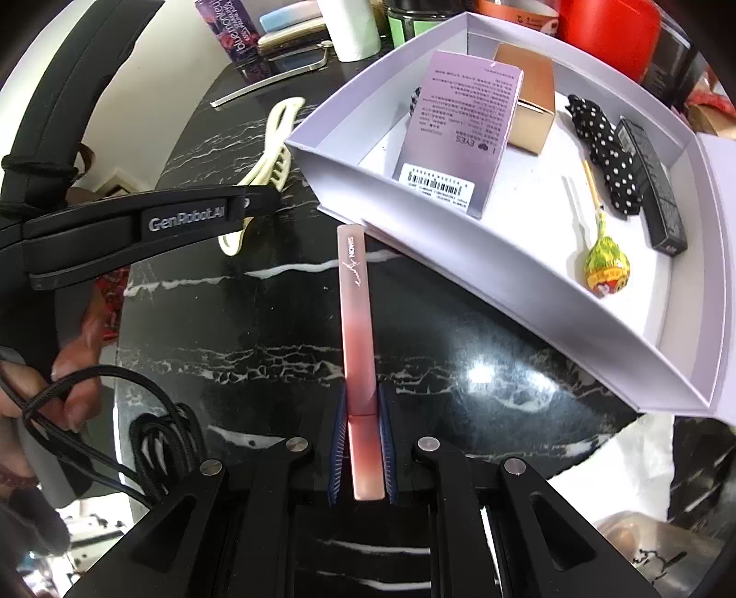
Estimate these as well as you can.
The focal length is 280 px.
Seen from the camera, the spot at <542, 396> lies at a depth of 0.111 meters.
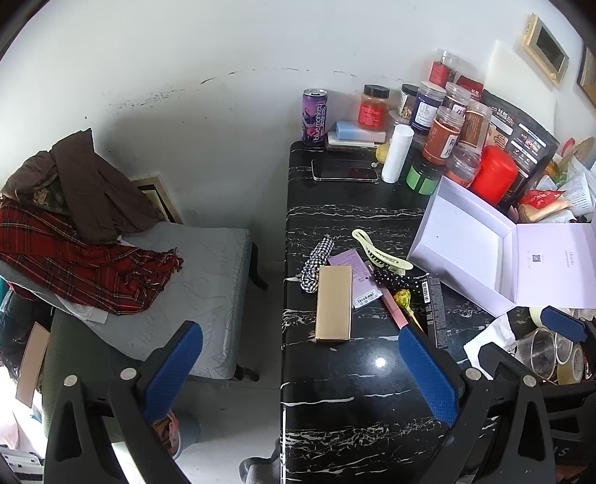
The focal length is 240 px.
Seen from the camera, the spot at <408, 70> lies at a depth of 0.406 meters.
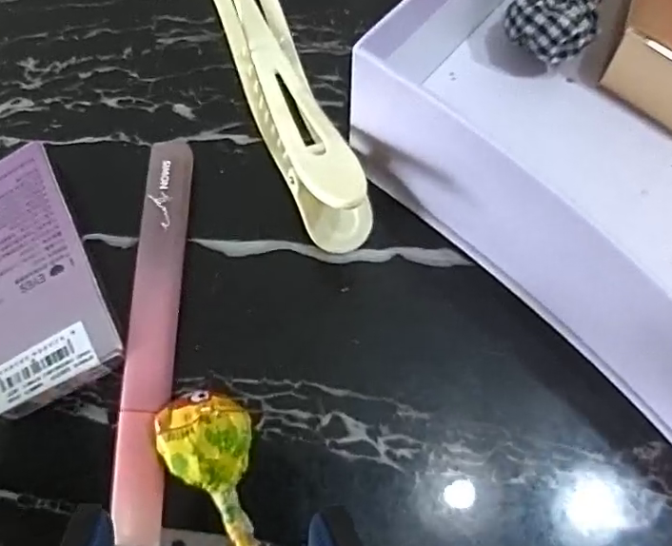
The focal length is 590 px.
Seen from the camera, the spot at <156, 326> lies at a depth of 0.168 meters.
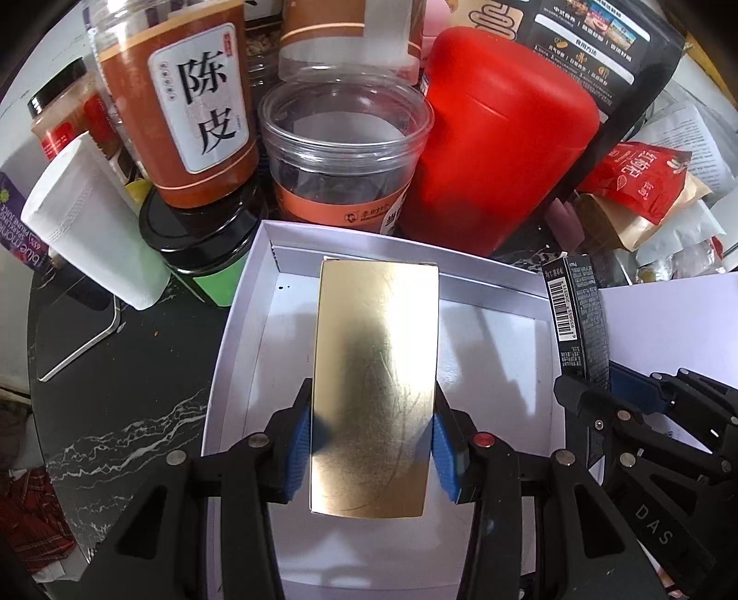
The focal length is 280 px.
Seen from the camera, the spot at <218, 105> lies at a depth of 0.072 meters.
